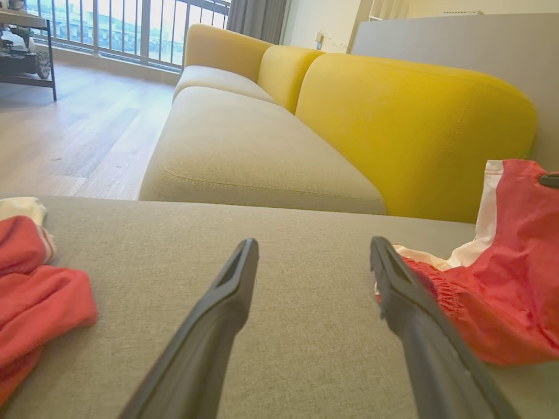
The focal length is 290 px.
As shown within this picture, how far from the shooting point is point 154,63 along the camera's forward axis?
3505 millimetres

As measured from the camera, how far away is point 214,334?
6.7 centimetres

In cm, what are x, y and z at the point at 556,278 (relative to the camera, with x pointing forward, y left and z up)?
(21.2, -24.0, -5.9)

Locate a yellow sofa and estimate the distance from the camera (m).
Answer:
(405,116), 0.743 m

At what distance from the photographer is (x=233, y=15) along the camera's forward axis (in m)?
3.22

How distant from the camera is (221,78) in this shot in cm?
192.8

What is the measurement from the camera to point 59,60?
3.14 meters

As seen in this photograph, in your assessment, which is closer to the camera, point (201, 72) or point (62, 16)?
point (201, 72)

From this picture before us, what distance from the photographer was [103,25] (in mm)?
3263

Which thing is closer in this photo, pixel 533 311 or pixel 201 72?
pixel 533 311

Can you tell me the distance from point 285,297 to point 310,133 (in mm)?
938

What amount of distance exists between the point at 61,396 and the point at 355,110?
102.7 centimetres

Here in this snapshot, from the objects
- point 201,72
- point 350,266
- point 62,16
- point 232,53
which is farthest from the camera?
point 62,16

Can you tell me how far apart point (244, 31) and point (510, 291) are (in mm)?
3737

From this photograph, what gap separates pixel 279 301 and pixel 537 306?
0.23 metres

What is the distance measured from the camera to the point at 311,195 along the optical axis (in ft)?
2.11

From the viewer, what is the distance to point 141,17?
3285mm

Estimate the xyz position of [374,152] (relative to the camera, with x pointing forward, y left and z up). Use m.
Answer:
(0.853, -0.293, 0.176)

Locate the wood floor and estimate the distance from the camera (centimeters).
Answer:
[45, 134], 146.0 centimeters
